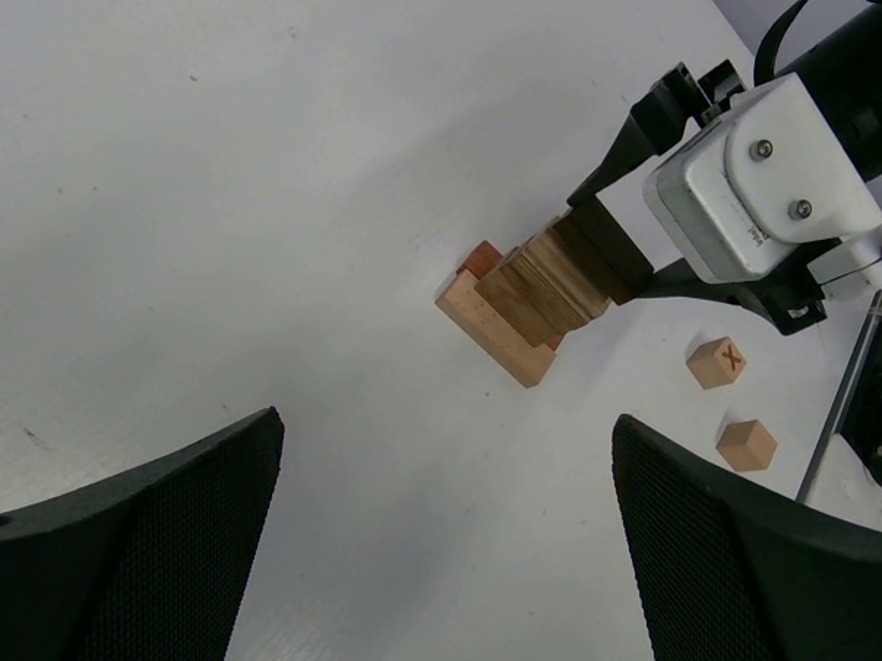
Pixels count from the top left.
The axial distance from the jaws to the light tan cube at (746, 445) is 15.7 cm.
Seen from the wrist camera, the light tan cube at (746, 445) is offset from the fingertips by 23.0 cm right.
